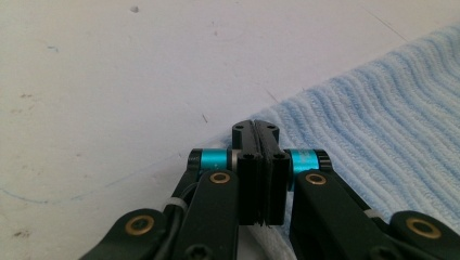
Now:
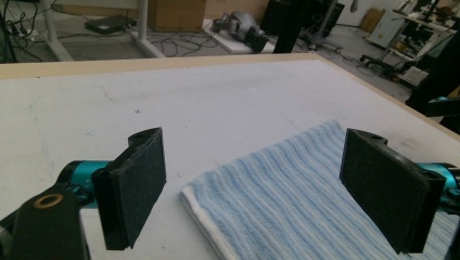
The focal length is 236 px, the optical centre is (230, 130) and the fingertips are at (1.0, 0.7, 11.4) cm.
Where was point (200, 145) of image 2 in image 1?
[241, 66]
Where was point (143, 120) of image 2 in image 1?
[146, 24]
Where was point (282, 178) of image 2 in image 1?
[391, 124]
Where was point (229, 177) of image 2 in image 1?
[295, 125]
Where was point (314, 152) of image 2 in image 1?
[441, 75]
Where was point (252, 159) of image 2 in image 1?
[336, 91]
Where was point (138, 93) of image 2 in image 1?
out of view
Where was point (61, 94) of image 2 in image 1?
out of view
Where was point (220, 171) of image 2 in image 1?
[279, 114]
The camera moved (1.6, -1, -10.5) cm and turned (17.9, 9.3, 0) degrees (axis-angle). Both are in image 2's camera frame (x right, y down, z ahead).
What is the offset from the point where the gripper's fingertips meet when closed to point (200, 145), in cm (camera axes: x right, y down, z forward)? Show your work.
In image 1: (241, 66)
Lens distortion: small
Without the rotation = (241, 66) rotated by (-17.9, -9.3, 0) degrees = (203, 141)
Parallax in y = 141 - 145 = -4 px, too small to triangulate
Depth by eye ≈ 25.6 cm
Right of the camera = (x - centre x) × depth / focal length = (200 - 230) × 25.6 / 236 = -3.3 cm
Down from the camera = (y - centre y) × depth / focal length = (145 - 130) × 25.6 / 236 = 1.6 cm
From the fingertips = (right, down, depth) - fingertips = (-3.3, 1.6, 25.6) - (1.0, 0.7, 11.4) = (-4.3, 0.9, 14.2) cm
Between the fingers? no
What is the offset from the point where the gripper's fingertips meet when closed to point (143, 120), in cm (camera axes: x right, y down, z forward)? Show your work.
In image 1: (146, 24)
Lens distortion: small
Without the rotation = (146, 24) rotated by (-17.9, -9.3, 0) degrees = (109, 100)
Parallax in x = 109 - 143 = -34 px
Pixels from centre = 109 - 230 = -121 px
Depth = (focal length × move right - pixels from centre × move ahead) / parallax = (236 × 1.6 - (-121) × (-10.5)) / (-34) = (377.6 - 1270.5) / (-34) = -892.9 / (-34) = 26.3 cm
Right of the camera = (x - centre x) × depth / focal length = (143 - 230) × 26.3 / 236 = -9.7 cm
Down from the camera = (y - centre y) × depth / focal length = (120 - 130) × 26.3 / 236 = -1.1 cm
From the fingertips = (right, down, depth) - fingertips = (-9.7, -1.1, 26.3) - (1.0, 0.7, 11.4) = (-10.7, -1.8, 14.9) cm
Between the fingers? no
